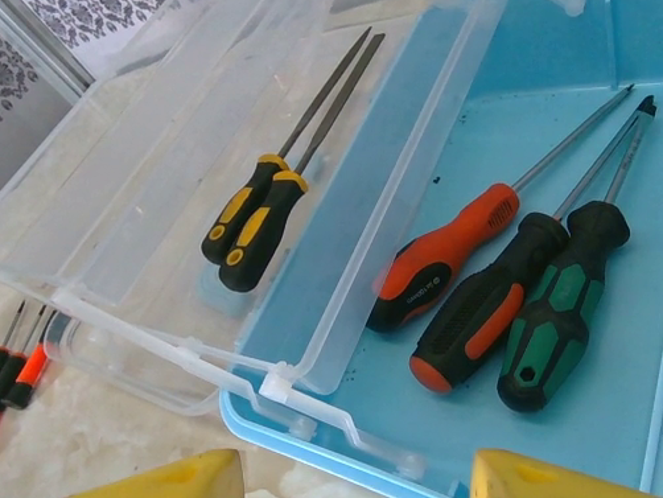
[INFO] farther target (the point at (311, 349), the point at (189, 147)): the point at (189, 147)
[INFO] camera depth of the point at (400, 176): 19.0 centimeters
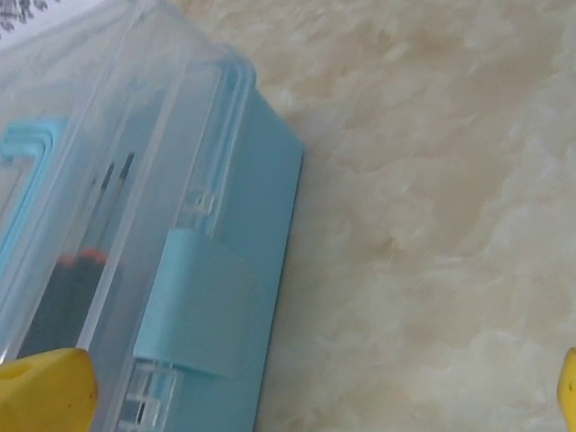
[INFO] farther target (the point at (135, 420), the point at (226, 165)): the point at (226, 165)
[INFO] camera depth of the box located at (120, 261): 17.4 centimeters
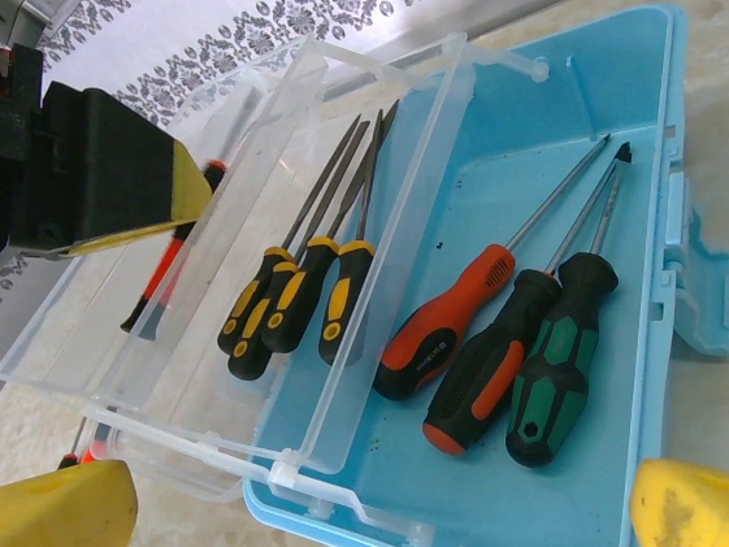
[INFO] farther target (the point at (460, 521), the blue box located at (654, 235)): the point at (460, 521)
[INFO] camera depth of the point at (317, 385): 23.4 centimeters
